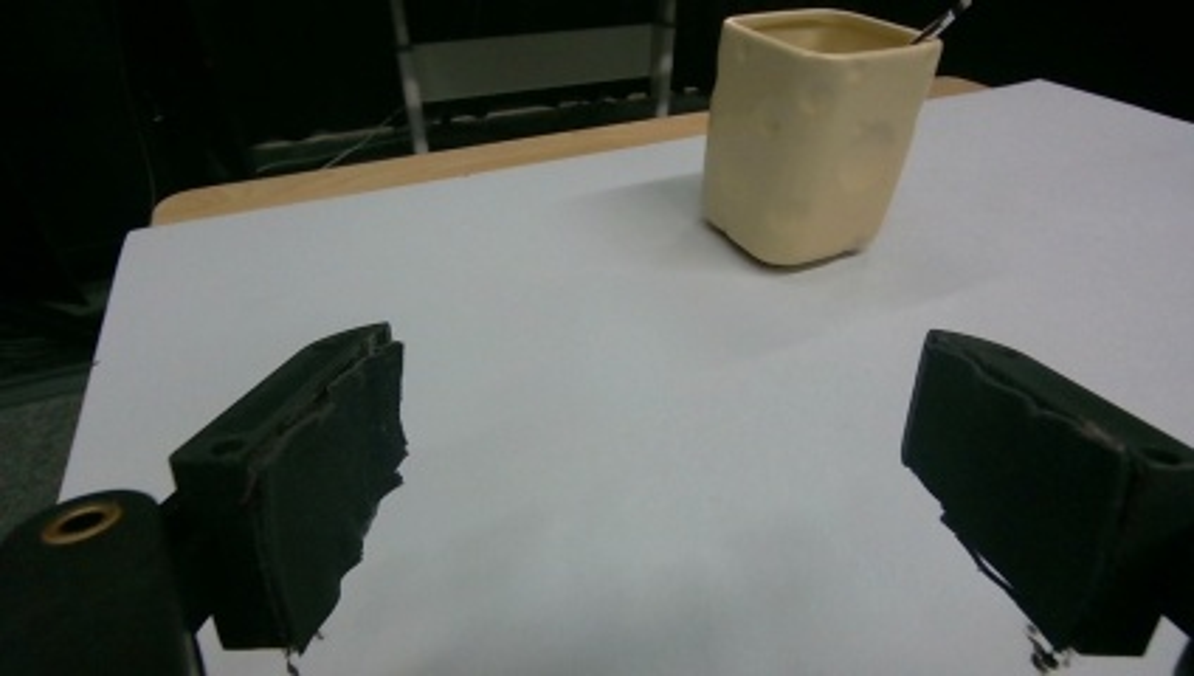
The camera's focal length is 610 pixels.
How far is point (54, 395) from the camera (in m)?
1.13
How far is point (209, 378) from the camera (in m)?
0.26
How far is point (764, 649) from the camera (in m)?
0.18
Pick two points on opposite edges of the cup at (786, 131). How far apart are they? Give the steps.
Physical span ≈ 9.9 cm
Edge pixels: (711, 111), (901, 163)
Span in pixels = √((901 − 711)² + (163 − 111)²) = 197 px
